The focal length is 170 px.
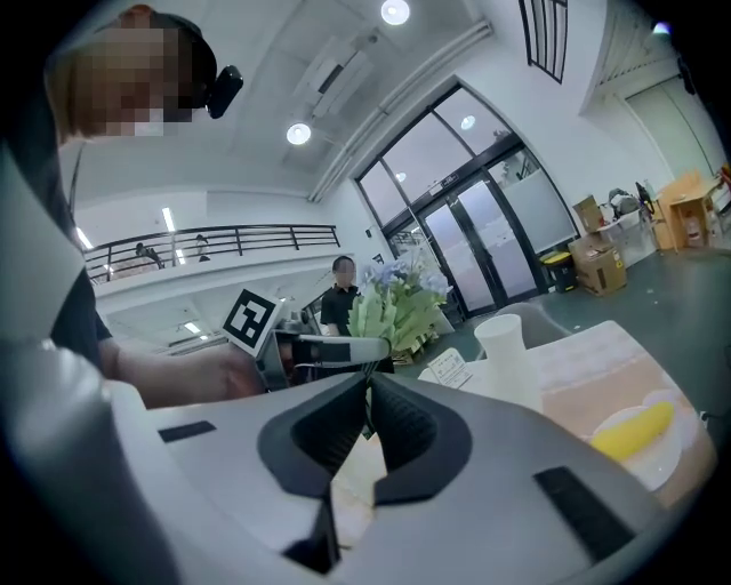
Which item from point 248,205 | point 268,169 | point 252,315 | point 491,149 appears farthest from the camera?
point 268,169

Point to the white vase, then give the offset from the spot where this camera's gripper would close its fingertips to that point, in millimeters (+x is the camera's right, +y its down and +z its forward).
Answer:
(503, 350), offset (221, 49, 113)

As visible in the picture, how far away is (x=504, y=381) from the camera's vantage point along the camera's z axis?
0.219m

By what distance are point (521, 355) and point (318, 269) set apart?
4026mm

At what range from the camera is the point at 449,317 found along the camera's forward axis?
132.30 inches

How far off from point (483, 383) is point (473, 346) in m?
2.171

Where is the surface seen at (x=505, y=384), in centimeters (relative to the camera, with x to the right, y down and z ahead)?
(23.1, 16.5, 21.7)

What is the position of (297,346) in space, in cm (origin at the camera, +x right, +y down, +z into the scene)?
(-7.5, 6.6, 17.3)

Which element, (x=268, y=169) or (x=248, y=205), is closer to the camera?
(x=248, y=205)

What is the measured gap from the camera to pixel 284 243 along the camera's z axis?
3.775 metres

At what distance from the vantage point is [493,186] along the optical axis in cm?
244.7

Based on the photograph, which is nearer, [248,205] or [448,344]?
[448,344]

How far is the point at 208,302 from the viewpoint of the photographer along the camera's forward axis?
2725mm

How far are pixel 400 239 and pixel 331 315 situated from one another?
3070 mm

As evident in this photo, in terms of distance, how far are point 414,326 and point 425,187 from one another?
4.025 meters

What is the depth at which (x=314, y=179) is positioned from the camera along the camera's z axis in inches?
198.41

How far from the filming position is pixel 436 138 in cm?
290.4

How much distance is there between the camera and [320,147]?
4.215 metres
